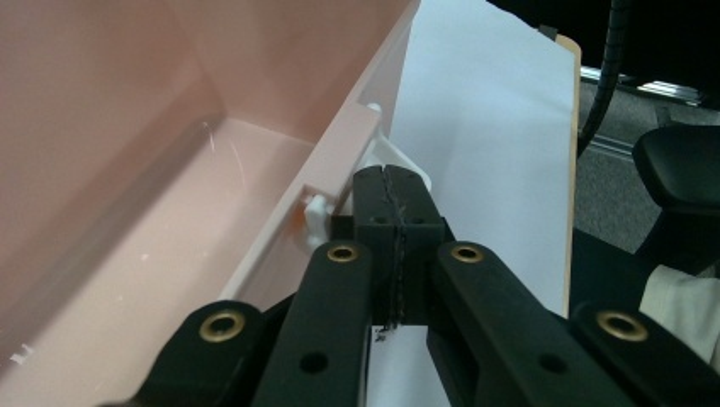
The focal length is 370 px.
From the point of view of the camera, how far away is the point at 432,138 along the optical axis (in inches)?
10.99

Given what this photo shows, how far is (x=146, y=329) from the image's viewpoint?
0.186 meters

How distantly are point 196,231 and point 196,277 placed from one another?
0.030 metres

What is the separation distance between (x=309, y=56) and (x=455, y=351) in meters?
0.183

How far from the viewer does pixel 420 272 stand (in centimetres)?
8.6

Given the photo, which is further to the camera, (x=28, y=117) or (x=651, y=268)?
(x=651, y=268)

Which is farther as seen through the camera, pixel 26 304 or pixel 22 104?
pixel 26 304

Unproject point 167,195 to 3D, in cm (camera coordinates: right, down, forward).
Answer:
(-12.2, -0.5, 23.3)

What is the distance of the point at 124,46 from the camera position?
0.204 metres

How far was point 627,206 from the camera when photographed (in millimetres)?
1059

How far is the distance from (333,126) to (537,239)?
193 millimetres

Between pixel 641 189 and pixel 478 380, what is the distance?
1.325m

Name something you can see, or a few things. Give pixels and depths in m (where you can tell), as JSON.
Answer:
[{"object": "white latch", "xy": [389, 153]}, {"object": "black chair", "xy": [678, 170], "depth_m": 0.319}]

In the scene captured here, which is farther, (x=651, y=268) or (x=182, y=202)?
(x=651, y=268)

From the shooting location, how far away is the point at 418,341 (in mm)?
193

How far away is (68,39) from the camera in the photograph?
17.6 centimetres

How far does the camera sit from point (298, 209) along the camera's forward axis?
7.8cm

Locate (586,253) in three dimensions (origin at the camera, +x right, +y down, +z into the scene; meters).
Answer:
(0.221, 0.049, 0.357)
